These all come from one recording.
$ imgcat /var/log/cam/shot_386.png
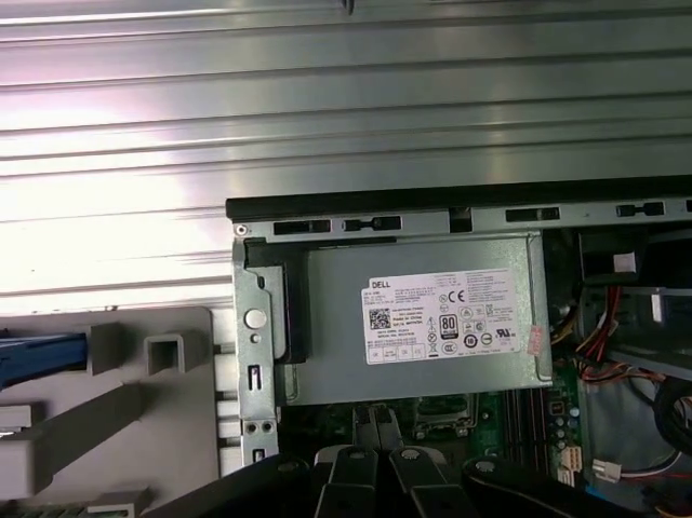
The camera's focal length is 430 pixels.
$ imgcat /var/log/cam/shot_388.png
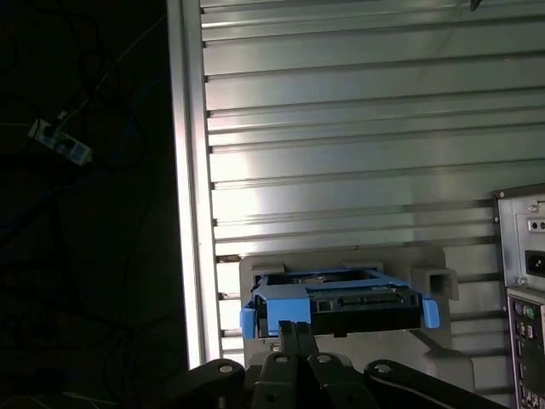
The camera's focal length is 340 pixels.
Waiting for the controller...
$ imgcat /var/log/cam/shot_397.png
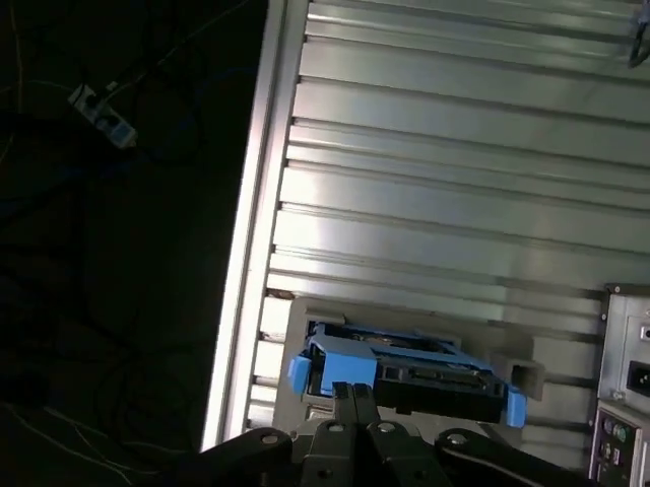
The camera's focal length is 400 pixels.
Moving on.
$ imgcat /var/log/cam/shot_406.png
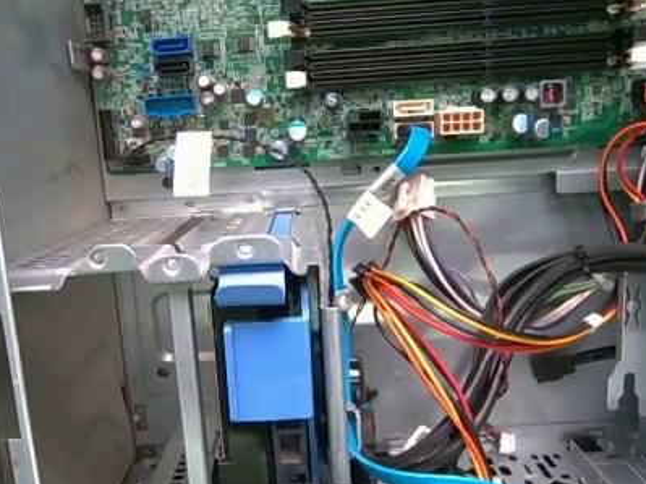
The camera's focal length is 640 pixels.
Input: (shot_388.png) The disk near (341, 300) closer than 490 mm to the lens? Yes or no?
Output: Yes.
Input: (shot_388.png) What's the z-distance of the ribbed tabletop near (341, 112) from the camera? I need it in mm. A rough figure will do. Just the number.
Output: 368
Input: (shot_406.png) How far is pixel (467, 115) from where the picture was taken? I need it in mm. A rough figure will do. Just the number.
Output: 281
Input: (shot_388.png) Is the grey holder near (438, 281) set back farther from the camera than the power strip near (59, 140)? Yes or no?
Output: No.
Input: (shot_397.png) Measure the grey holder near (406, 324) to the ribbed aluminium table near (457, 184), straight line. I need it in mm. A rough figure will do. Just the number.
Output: 135
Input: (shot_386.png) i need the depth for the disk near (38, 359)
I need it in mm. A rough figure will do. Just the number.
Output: 270
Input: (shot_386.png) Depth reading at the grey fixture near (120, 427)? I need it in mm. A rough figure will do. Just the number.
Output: 323
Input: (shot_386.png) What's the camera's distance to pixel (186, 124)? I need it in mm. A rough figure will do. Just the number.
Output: 374
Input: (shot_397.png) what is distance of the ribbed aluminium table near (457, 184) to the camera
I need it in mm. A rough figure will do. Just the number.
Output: 365
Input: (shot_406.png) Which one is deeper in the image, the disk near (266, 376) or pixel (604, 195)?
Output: pixel (604, 195)
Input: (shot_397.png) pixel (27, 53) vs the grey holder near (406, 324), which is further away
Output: pixel (27, 53)
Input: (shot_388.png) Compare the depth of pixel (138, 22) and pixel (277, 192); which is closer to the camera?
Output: pixel (277, 192)
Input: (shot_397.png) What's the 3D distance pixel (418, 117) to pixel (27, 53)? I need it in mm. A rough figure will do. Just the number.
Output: 1384
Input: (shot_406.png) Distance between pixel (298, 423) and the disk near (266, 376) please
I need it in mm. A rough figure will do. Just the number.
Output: 17
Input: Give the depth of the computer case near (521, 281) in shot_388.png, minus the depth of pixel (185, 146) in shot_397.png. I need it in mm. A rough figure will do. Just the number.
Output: -867
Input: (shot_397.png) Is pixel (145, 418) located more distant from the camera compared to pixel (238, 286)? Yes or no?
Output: Yes.
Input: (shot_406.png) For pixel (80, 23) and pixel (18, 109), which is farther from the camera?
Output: pixel (80, 23)
